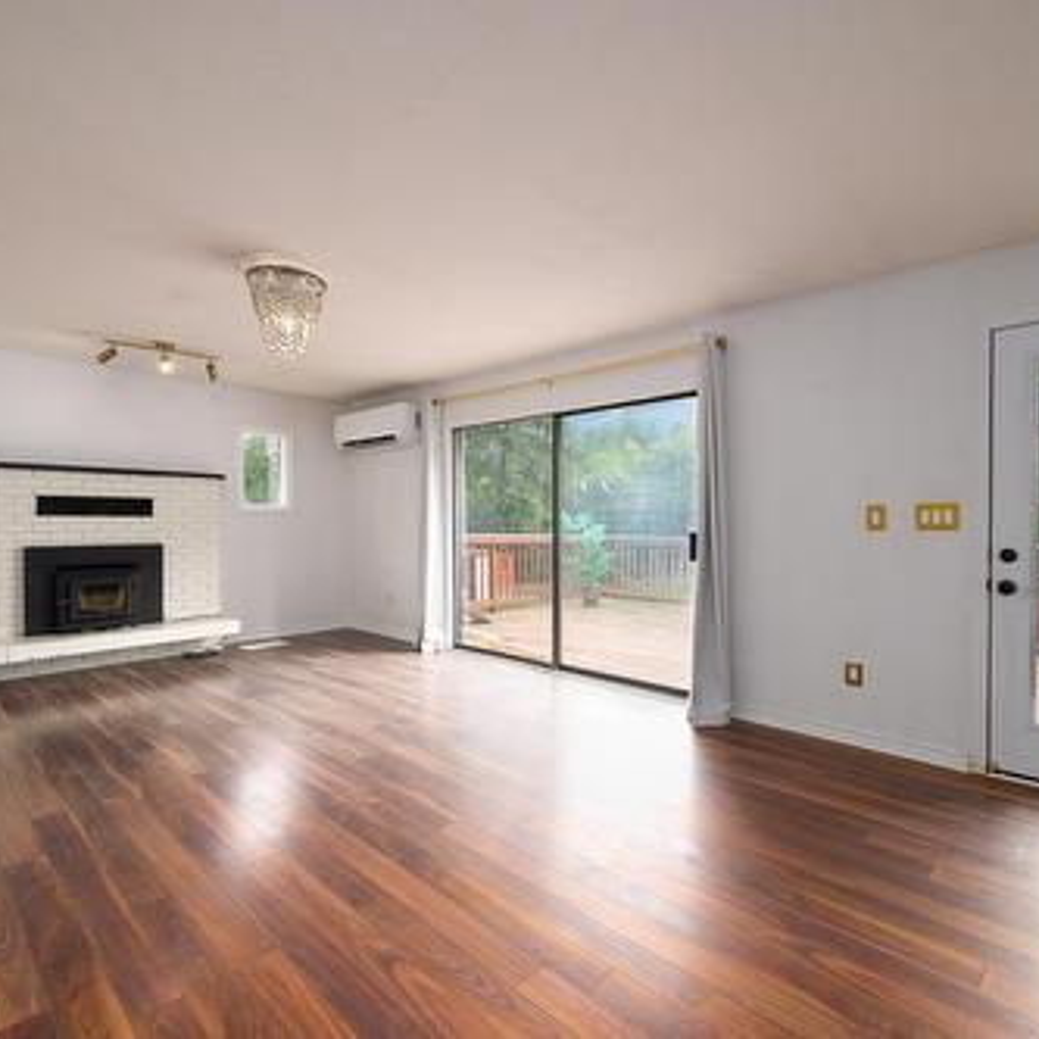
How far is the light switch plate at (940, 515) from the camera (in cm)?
297.7
